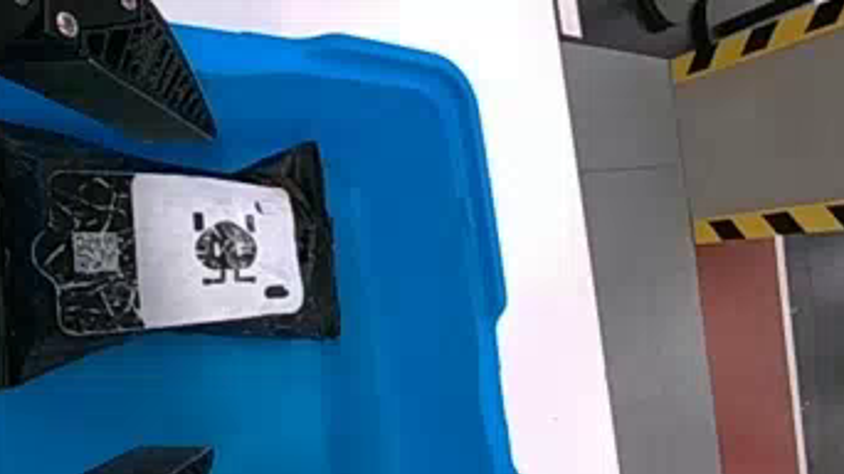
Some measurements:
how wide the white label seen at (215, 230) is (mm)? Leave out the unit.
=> 63
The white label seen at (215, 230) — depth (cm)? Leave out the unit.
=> 20.7
